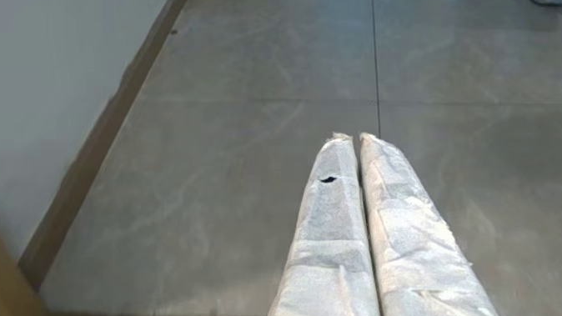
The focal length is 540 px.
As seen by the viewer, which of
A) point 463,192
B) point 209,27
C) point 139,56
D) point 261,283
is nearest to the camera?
point 261,283

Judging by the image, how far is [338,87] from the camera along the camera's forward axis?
4.451ft

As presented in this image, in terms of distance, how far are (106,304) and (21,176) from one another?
251 millimetres

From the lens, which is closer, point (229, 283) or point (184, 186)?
point (229, 283)

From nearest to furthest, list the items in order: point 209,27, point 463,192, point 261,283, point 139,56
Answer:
point 261,283, point 463,192, point 139,56, point 209,27

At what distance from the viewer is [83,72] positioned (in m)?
1.120

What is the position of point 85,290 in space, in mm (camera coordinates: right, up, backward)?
(-329, -224, -927)

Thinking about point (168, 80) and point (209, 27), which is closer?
point (168, 80)

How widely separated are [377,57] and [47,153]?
863 millimetres

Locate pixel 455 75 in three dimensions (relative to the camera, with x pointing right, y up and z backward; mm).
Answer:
(444, 209, -1373)

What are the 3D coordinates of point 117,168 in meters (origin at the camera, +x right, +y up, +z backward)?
(-0.340, -0.024, -1.160)

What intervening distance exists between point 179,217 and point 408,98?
619 mm

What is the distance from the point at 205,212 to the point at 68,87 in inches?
13.77

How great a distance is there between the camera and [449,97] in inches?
51.33

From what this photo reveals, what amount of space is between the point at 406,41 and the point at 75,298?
1074 millimetres

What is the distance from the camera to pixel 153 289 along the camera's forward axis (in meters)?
0.921

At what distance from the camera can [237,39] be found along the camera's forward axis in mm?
1565

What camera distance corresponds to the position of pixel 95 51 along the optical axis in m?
1.170

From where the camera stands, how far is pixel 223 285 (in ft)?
3.015

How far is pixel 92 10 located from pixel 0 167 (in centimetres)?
43.6

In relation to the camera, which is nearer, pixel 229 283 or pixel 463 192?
pixel 229 283

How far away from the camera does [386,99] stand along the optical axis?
51.56 inches

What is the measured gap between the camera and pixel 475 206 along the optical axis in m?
1.029
